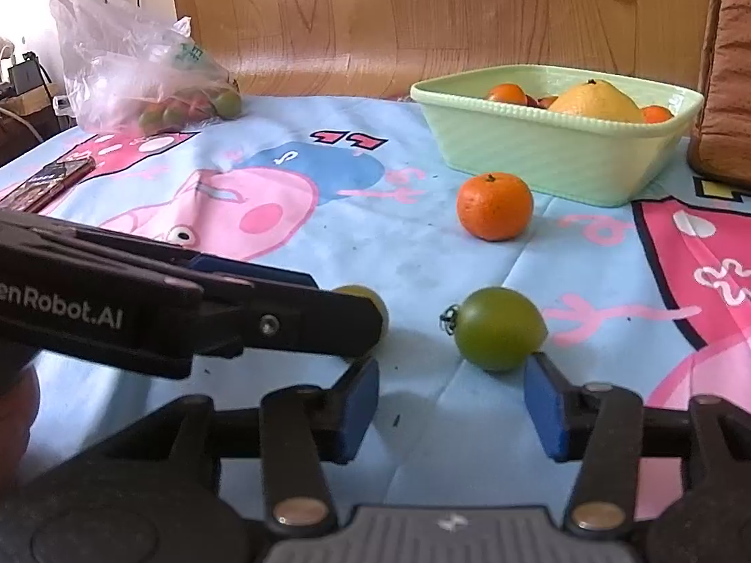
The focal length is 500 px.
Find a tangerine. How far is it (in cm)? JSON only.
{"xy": [493, 203], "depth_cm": 24.1}
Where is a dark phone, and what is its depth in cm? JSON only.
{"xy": [57, 175], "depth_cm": 37.5}
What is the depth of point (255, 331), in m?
0.121
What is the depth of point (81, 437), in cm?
14.1
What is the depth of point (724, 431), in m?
0.079
